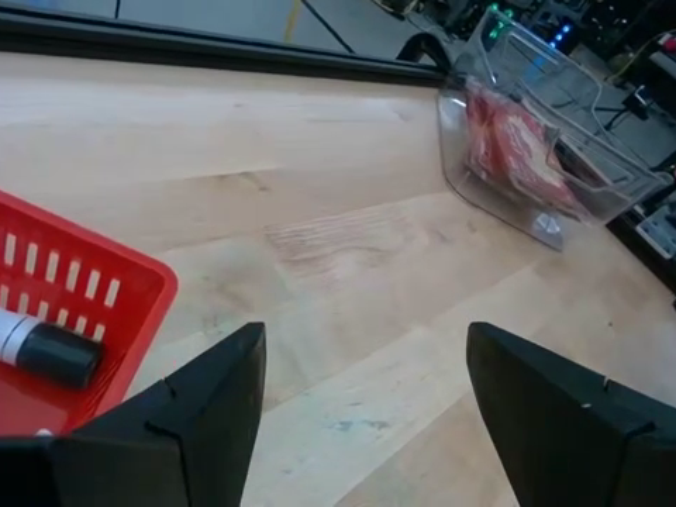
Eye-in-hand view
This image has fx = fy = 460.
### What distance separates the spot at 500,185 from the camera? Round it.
About 42 cm

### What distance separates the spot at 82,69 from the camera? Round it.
About 28 cm

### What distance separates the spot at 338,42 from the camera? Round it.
About 300 cm

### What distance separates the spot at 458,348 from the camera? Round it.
About 29 cm

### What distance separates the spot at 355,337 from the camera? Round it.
About 25 cm

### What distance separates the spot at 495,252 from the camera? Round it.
About 39 cm

